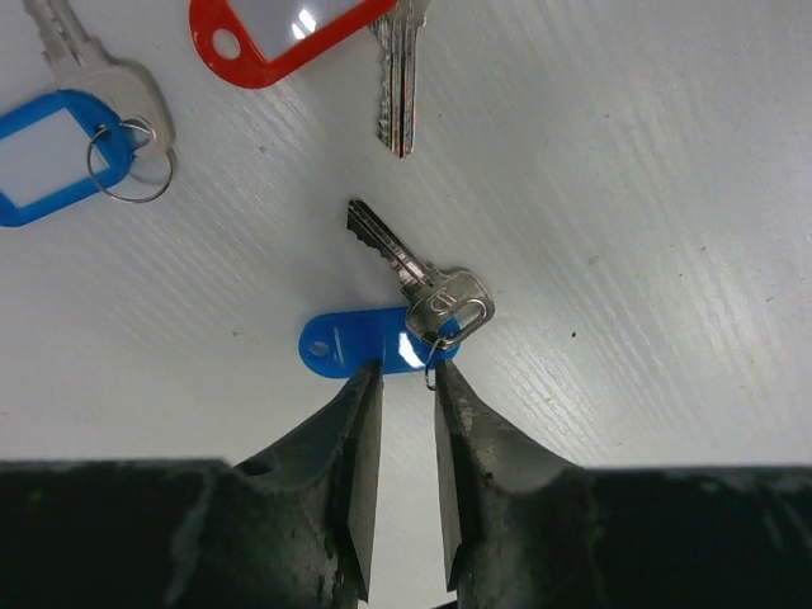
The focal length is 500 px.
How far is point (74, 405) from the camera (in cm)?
16.3
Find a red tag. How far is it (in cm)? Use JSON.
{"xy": [251, 43], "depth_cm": 10.1}
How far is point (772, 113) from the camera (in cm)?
11.4
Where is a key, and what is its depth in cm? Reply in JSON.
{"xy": [452, 292], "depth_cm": 13.7}
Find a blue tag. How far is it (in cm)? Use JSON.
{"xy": [336, 341], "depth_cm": 14.6}
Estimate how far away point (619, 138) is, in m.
0.116
